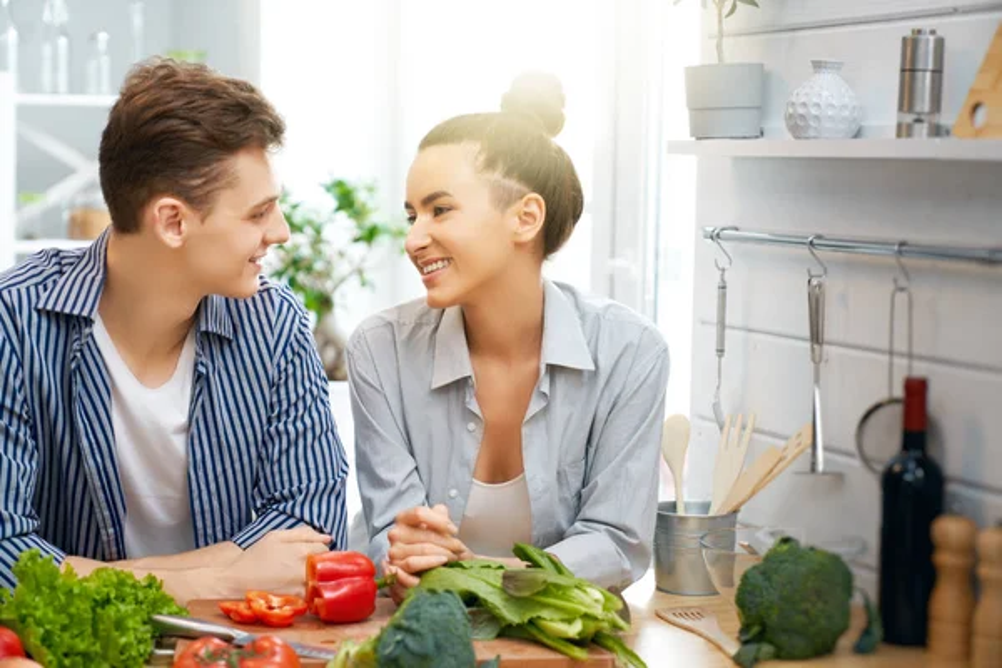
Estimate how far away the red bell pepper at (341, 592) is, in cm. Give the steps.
Edges: (341, 550), (341, 624)
Real size parallel to the image plane: about 9.7 cm
Size in pixels = 624 - 550 = 74 px
Focal length: about 1460 px
Distance from the camera = focal length * real size / size in pixels = 1460 * 9.7 / 74 = 191.4 cm
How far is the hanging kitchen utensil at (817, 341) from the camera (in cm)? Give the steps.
Edges: (816, 236), (819, 475)
Real size parallel to the image plane: about 35.9 cm
Size in pixels = sqrt((819 - 816)^2 + (475 - 236)^2) = 239 px
Distance from the camera = focal length * real size / size in pixels = 1460 * 35.9 / 239 = 219.3 cm
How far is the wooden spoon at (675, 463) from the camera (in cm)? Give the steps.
Edges: (683, 414), (676, 511)
Real size parallel to the image plane: about 16.5 cm
Size in pixels = sqrt((683 - 676)^2 + (511 - 414)^2) = 97 px
Distance from the camera = focal length * real size / size in pixels = 1460 * 16.5 / 97 = 248.4 cm
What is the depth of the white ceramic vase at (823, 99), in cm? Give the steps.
Edges: (820, 59), (820, 139)
Real size parallel to the image plane: about 11.6 cm
Size in pixels = 139 - 59 = 80 px
Distance from the camera = focal length * real size / size in pixels = 1460 * 11.6 / 80 = 211.7 cm
